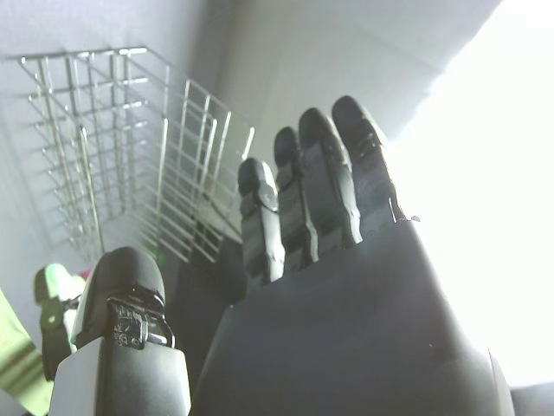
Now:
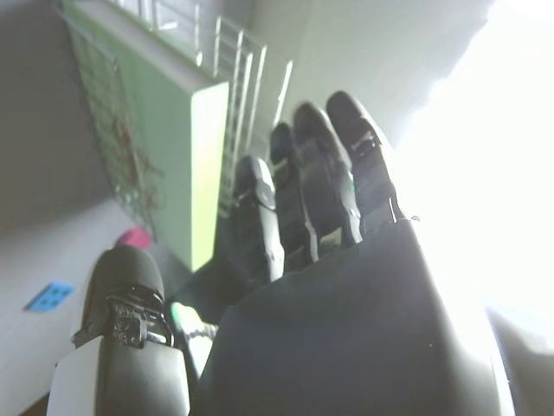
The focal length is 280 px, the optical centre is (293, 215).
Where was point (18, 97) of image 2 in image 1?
out of view
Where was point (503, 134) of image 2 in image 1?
[449, 191]
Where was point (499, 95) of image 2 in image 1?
[444, 158]
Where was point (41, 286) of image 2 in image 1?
out of view
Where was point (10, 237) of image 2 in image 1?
out of view
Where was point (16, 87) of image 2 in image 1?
out of view
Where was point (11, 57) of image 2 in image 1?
out of view
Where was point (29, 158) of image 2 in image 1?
out of view
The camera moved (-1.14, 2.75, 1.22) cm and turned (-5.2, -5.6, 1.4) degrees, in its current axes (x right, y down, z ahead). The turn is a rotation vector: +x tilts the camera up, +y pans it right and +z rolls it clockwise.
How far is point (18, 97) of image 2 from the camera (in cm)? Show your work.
Same point in image 1: out of view, so can't triangulate
Estimated depth ≈ 21.8 cm
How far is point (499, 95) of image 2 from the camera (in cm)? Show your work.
Same point in image 1: (444, 158)
Lens distortion: small
Without the rotation = (444, 158) rotated by (5.2, 5.6, -1.4) degrees = (484, 122)
Shift in y = 122 − 95 = 27 px
Pixels from centre = 122 − 215 = -93 px
Depth = (focal length × move down − pixels from centre × move ahead) ÷ shift = (280 × 2.75 − (-93) × 1.22) ÷ 27 = (770 − (-113.46)) ÷ 27 = 883.46 ÷ 27 = 32.7 cm
